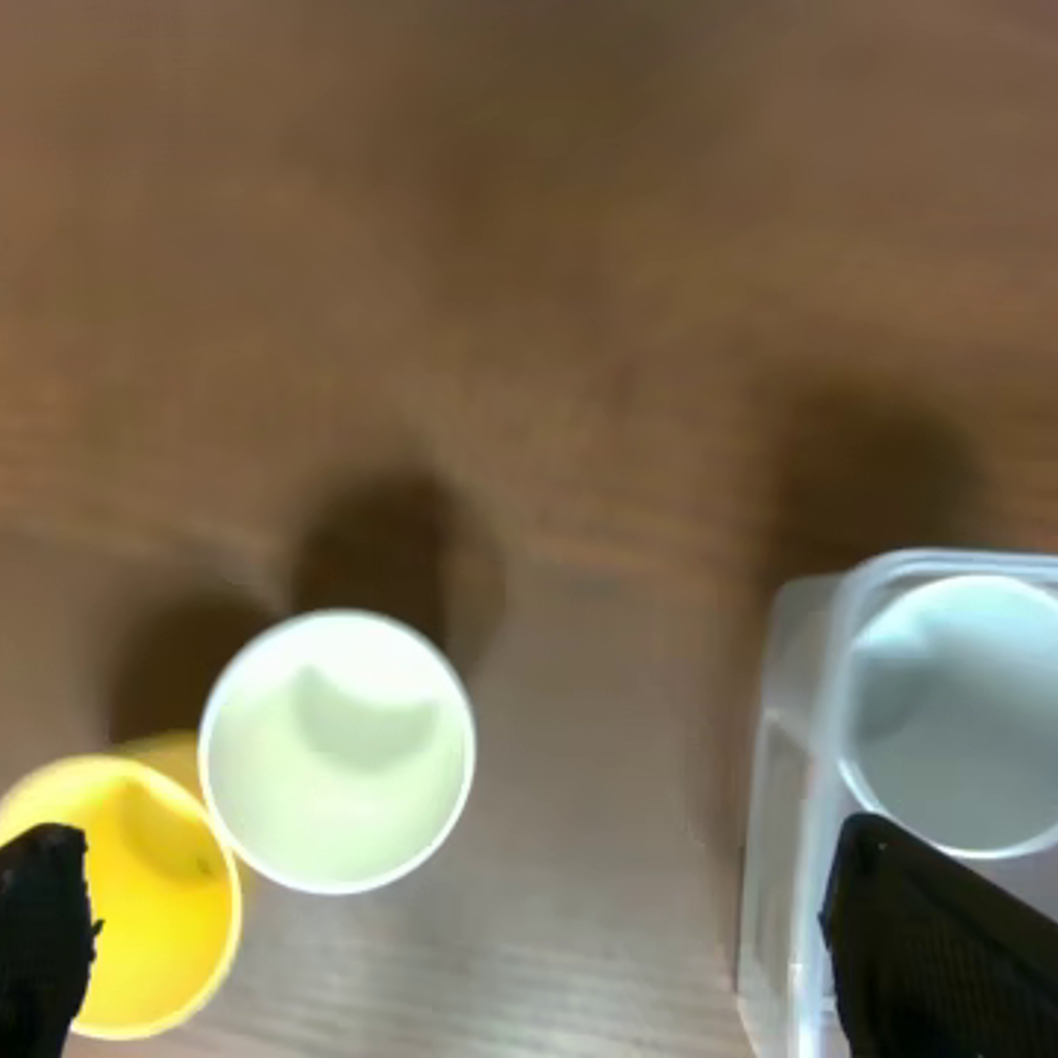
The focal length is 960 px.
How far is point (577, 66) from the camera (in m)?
0.344
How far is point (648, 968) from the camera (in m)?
0.344
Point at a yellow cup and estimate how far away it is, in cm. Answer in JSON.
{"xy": [174, 927], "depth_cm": 31.2}
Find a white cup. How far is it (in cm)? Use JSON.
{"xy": [336, 739], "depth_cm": 34.5}
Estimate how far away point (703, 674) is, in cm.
34.3
